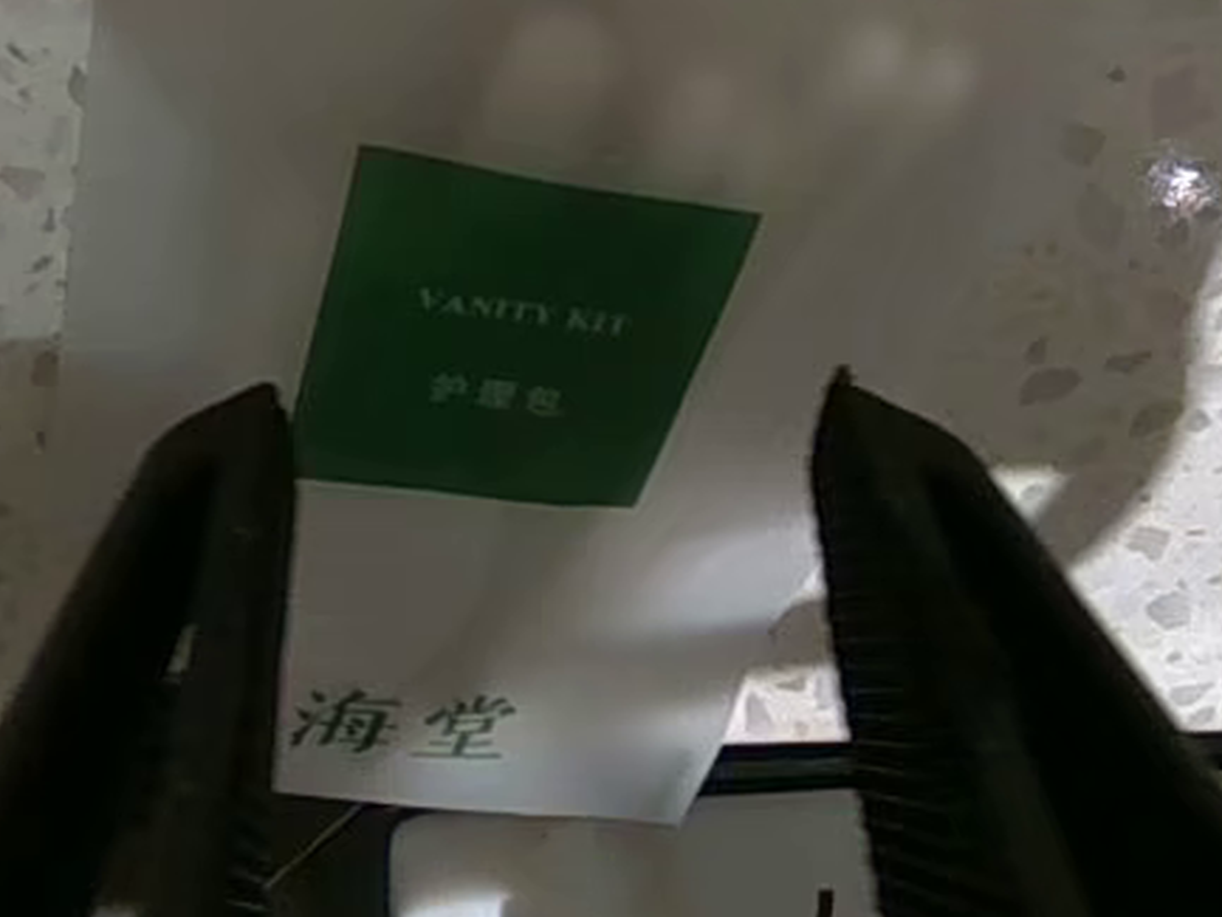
What width must the gripper clear to close on the green square in cm? Answer in JSON. Answer: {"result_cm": 3.1}
Estimate the distance between the camera and the green square. (in cm) Answer in JSON. Answer: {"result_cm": 14.2}
